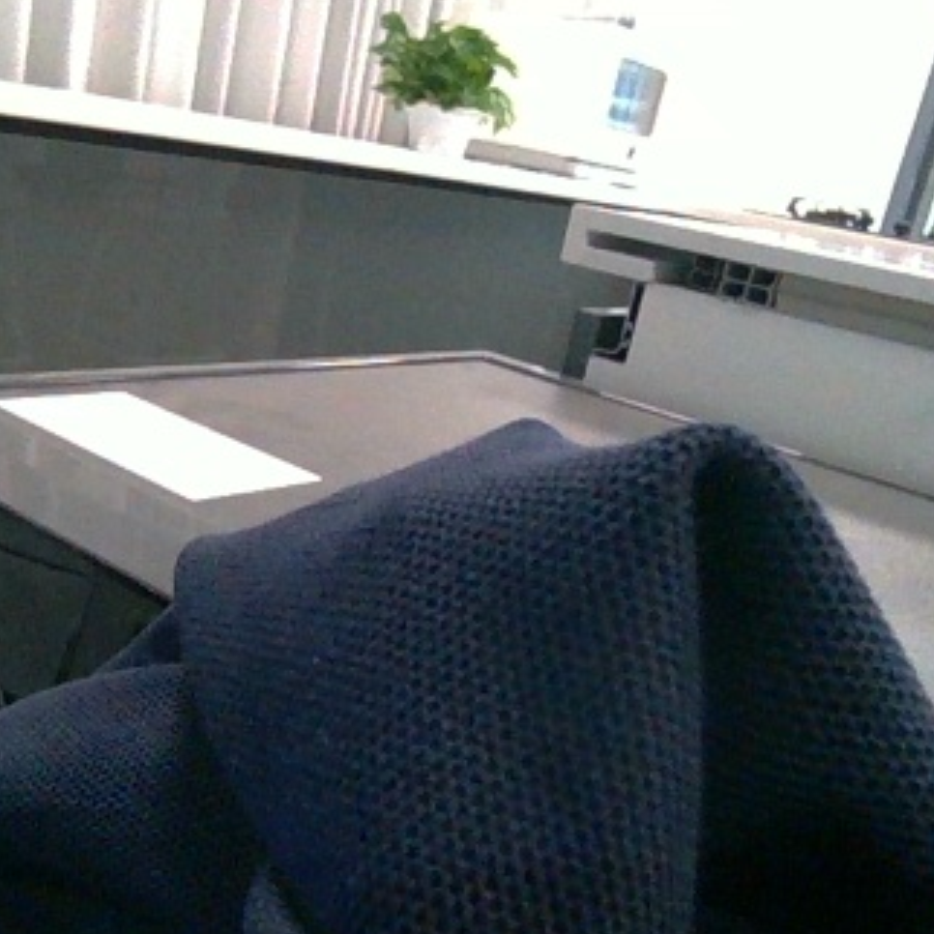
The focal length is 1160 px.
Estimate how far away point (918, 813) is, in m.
0.068
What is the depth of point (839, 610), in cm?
6.9
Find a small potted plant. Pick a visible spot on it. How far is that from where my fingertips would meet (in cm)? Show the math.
Where the fingertips would meet: pixel (405, 777), depth: about 10.0 cm
Small potted plant: pixel (439, 71), depth: about 234.7 cm
Ahead = object depth - fingertip depth = 234.7 - 10.0 = 224.7 cm
Right of the fingertips: about 24.6 cm
Down from the fingertips: about -93.4 cm
Straight-line distance = sqrt(ahead^2 + right^2 + down^2) = sqrt(224.7^2 + 24.6^2 + (-93.4)^2) = 244.6 cm
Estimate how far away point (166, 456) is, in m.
0.463
